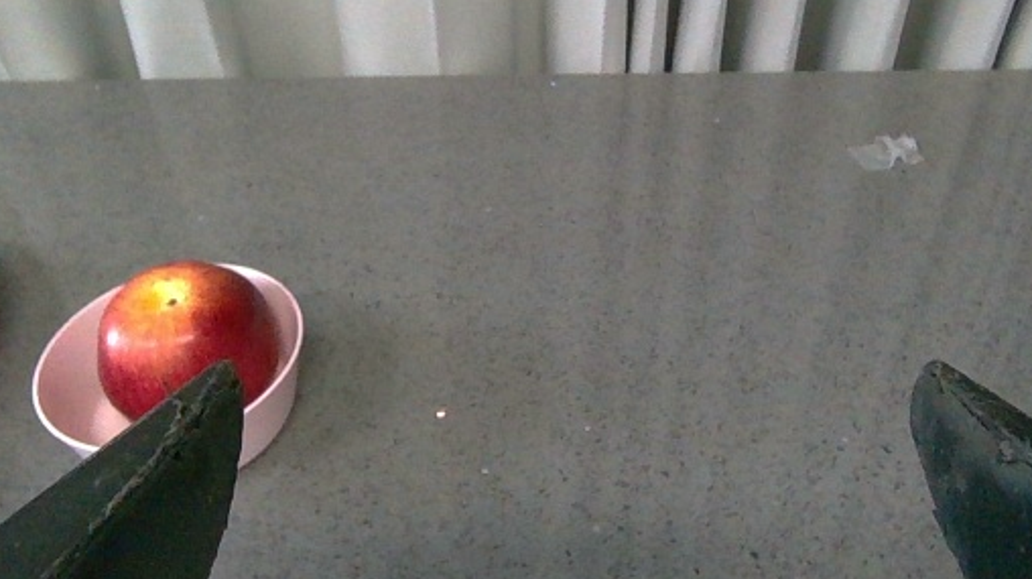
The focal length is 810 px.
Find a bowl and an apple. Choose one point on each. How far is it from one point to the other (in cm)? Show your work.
Bowl: at (70, 401), depth ≈ 36.9 cm
Apple: at (181, 315), depth ≈ 34.0 cm
Offset across the image ≈ 7.7 cm
Depth offset = 36.9 − 34.0 = 2.9 cm
Distance = √(offset across the image² + depth offset²) = √(7.7² + 2.9²) = 8.2 cm
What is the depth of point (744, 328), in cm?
44.6
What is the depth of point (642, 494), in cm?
35.7
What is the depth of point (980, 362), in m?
0.422
